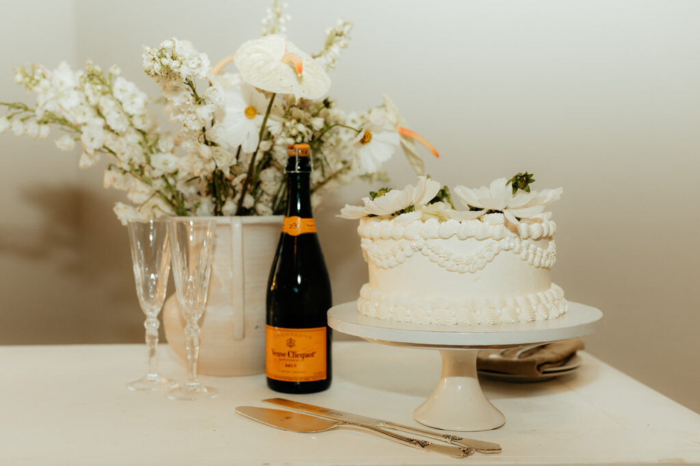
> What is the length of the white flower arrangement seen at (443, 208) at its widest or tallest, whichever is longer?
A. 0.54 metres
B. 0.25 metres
B
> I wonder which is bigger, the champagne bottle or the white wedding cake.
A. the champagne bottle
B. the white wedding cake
A
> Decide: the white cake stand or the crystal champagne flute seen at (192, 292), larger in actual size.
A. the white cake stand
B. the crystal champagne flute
A
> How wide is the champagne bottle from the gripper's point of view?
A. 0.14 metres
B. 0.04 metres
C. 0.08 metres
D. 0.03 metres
C
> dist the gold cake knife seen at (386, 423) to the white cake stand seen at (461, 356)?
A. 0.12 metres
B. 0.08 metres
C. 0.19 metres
A
